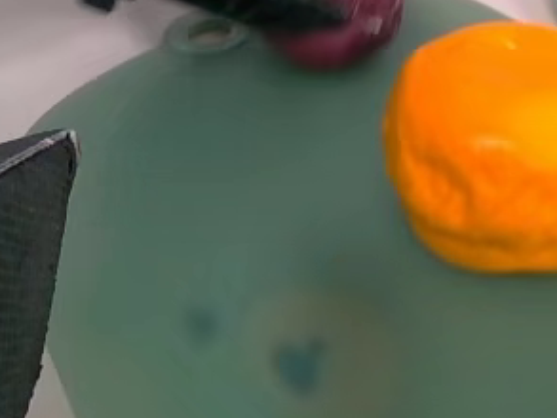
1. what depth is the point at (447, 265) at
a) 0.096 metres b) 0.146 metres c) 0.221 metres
c)
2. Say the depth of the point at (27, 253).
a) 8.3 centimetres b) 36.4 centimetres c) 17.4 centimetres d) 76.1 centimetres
a)
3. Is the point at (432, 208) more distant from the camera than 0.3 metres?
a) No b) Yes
a)
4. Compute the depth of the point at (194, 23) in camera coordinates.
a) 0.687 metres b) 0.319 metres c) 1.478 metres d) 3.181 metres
b)
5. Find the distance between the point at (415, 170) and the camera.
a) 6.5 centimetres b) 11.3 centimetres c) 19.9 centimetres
c)
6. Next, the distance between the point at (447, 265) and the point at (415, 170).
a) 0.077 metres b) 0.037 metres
b)
